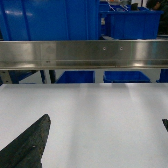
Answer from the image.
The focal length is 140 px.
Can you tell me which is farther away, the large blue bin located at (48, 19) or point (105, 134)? the large blue bin located at (48, 19)
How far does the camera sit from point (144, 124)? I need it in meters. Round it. 0.37 m
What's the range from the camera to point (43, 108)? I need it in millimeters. 463 mm
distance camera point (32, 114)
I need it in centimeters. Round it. 44 cm
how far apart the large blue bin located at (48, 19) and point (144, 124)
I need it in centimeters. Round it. 43 cm
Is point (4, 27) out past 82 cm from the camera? nope
